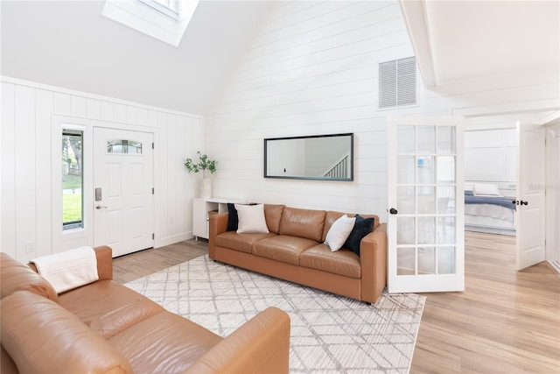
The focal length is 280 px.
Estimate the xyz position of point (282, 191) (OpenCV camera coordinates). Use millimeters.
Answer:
(36, 71, 4602)

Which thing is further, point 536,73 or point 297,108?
point 297,108

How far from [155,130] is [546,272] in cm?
600

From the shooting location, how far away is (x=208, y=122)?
5504 millimetres

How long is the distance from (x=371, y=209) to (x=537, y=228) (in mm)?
2402

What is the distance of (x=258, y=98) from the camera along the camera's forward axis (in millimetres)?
4801

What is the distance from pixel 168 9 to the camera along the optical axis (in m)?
3.86

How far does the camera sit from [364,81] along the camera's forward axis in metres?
3.79

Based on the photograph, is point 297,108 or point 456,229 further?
point 297,108

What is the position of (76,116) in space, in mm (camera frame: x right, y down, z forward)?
(-2726, -938, 3783)

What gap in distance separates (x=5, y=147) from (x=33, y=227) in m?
0.98

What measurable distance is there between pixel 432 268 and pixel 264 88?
3.57 metres

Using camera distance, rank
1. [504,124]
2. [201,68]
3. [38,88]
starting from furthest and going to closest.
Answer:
[504,124]
[201,68]
[38,88]

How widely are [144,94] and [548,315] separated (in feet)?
18.3

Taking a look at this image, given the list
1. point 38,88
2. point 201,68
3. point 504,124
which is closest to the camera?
point 38,88

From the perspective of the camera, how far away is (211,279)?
3475mm

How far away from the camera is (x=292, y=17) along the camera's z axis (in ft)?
14.4

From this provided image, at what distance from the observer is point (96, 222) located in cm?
407

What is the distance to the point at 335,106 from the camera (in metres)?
4.02

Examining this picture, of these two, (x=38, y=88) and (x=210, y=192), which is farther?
(x=210, y=192)

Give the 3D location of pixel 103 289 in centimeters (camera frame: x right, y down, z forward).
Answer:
(-131, 76, 210)

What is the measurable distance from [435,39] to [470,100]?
133cm

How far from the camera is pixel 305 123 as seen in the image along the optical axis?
4.31 metres
